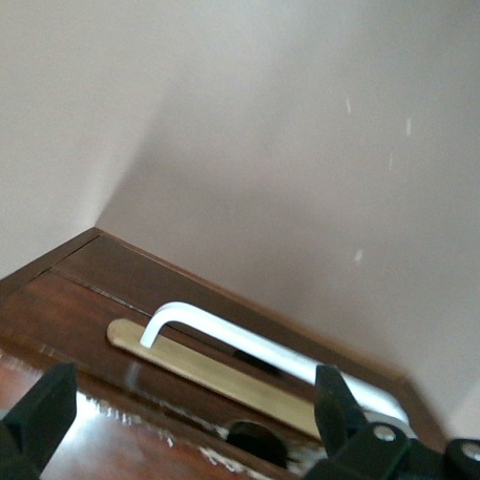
What would it take, sideways and vertically, for the arm to point at the box at (18, 322)? No need to be exact. Don't use digits.
Left by nine centimetres, up by one centimetre
What distance lies between the drawer at (196, 362) and the tips of the gripper? No need to be exact. Don't use digits.
Eight centimetres
If the gripper moves 2 centimetres in the direction it points, is it still short of the box at (18, 322), or not?
Yep
